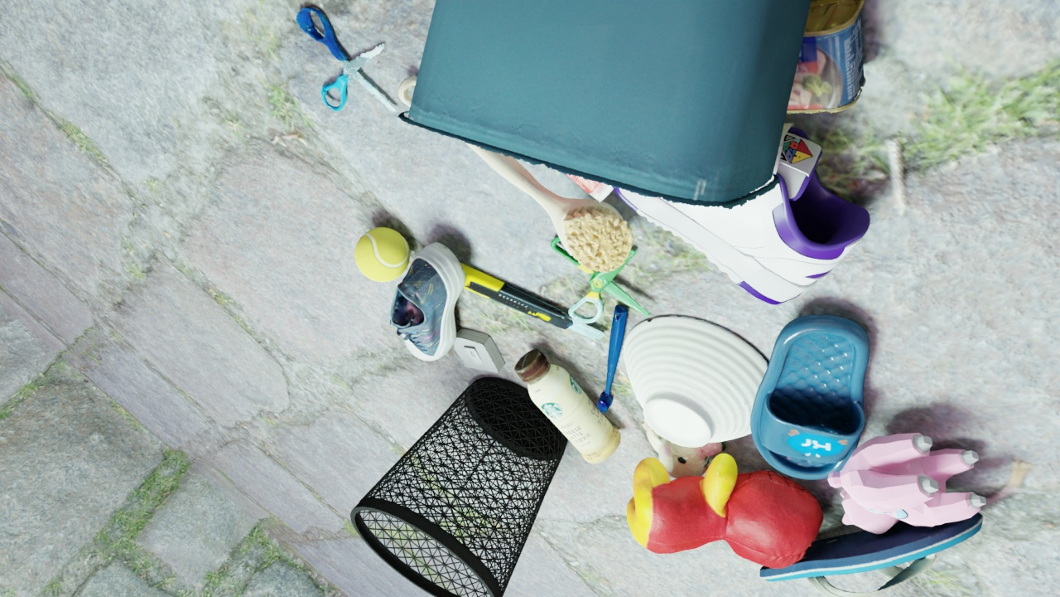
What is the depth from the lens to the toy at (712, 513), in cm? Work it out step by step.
Opposite edges: (633, 496), (822, 521)
Actual span across the view ≈ 21.6 cm
Apparent span = √((822 − 633)² + (521 − 496)²) = 191 px
Focal length ≈ 760 px
Depth = focal length × actual span / apparent span = 760 × 21.6 / 191 = 85.9 cm
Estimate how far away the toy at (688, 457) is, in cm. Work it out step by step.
Opposite edges: (643, 428), (723, 449)
Actual span across the view ≈ 9.9 cm
Apparent span = √((723 − 643)² + (449 − 428)²) = 83 px
Depth = focal length × actual span / apparent span = 760 × 9.9 / 83 = 90.7 cm
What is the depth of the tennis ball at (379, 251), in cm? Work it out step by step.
Opposite edges: (354, 254), (410, 254)
Actual span across the view ≈ 6.7 cm
Apparent span = 410 − 354 = 56 px
Depth = focal length × actual span / apparent span = 760 × 6.7 / 56 = 90.9 cm
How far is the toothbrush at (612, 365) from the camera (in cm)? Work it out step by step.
Opposite edges: (622, 304), (602, 413)
Actual span across the view ≈ 12.7 cm
Apparent span = √((622 − 602)² + (413 − 304)²) = 111 px
Depth = focal length × actual span / apparent span = 760 × 12.7 / 111 = 87.0 cm
